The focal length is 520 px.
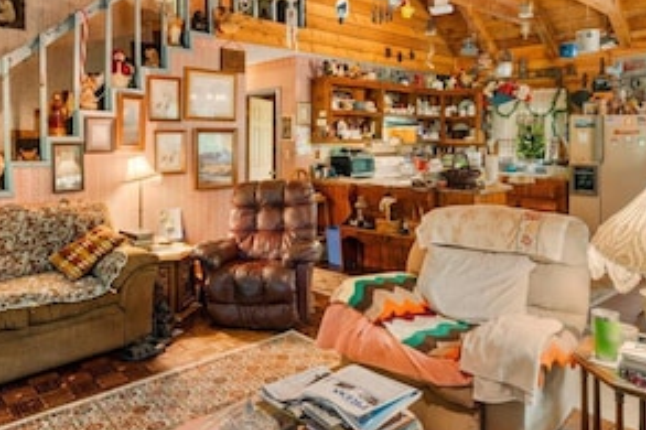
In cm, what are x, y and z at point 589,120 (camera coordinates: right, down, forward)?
(327, -126, 678)

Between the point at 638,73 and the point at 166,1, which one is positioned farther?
the point at 638,73

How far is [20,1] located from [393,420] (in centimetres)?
483

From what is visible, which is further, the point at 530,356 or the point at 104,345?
the point at 104,345

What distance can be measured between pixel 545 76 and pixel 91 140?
6.20 metres

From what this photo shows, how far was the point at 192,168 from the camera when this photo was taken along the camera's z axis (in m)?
4.91

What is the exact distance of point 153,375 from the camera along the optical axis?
10.4ft

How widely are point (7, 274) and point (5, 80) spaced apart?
1356 millimetres

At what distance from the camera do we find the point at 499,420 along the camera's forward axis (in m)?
2.38

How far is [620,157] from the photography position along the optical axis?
6.61 m

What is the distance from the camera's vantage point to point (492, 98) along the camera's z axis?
7846 mm

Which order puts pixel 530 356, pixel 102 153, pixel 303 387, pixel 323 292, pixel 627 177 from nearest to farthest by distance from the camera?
pixel 303 387 < pixel 530 356 < pixel 102 153 < pixel 323 292 < pixel 627 177

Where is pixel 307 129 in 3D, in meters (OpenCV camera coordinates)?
(-0.22, -1.04, 5.93)

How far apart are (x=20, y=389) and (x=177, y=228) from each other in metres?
1.99

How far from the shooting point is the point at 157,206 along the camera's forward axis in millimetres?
4683

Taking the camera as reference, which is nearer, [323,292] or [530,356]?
[530,356]

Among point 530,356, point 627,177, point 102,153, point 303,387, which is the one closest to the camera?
point 303,387

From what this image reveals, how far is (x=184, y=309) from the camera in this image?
4135 millimetres

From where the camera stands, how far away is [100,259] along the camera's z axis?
11.0 ft

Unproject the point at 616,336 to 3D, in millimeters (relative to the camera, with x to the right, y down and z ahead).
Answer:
(1039, 412, 2085)

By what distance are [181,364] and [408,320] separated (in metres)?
1.48

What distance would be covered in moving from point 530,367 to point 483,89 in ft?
20.5

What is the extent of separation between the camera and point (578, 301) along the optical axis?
2.69m
